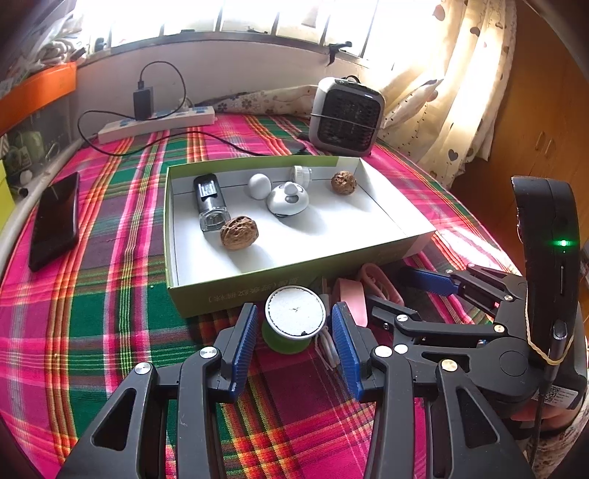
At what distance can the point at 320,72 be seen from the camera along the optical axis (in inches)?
18.75

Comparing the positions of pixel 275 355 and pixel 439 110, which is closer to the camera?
pixel 275 355

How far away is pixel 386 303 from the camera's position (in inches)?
5.50

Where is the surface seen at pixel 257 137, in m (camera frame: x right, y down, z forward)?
(-0.064, -0.197, 0.359)

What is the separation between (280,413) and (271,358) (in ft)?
0.116

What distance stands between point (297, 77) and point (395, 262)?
54.3cm

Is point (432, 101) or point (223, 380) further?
point (432, 101)

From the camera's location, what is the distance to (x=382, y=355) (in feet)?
0.239

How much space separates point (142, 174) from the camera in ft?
0.759

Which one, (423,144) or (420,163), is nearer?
(423,144)

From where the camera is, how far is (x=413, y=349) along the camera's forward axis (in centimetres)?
9.3

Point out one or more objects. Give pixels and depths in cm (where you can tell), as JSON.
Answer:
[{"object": "power strip", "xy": [158, 123], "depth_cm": 33.0}, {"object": "green-and-white box", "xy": [236, 295], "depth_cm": 13.4}, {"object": "black phone", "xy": [55, 217]}, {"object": "small heater", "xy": [346, 118], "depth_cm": 31.7}]

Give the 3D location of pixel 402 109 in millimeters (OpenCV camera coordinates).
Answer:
(292, -381, 477)

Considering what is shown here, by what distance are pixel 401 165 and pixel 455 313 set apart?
0.351m

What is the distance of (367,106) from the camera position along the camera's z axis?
298mm

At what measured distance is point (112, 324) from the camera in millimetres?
114

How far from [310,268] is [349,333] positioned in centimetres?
6.2

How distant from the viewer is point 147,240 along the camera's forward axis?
168 millimetres
